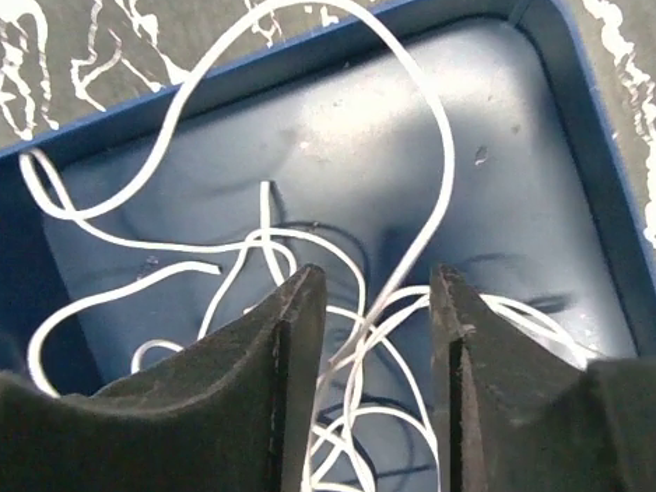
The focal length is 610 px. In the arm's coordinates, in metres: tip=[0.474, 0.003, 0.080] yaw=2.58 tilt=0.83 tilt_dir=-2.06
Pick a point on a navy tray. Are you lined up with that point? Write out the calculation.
Navy tray: pixel (307, 116)
Going straight down, the gripper lands at: (393, 249)
Offset right in the image ~ -0.029 m
Offset up in the image ~ 0.046 m
Image right, in the arm's axes = (cos(yaw), sin(yaw)) = (cos(2.58), sin(2.58)) = (-0.846, 0.533)
Image up, in the arm's axes = (-sin(yaw), cos(yaw)) = (-0.533, -0.846)
Move = offset right * image right + offset up * image up = -0.029 * (-0.846, 0.533) + 0.046 * (-0.533, -0.846) = (0.000, -0.054) m
Target = tip + move = (0.474, 0.003) + (0.000, -0.054) = (0.474, -0.051) m
Distance to move = sqrt(0.000**2 + (-0.054)**2) = 0.054 m
Lined up (within 0.02 m)? 0.054 >= 0.02, so no
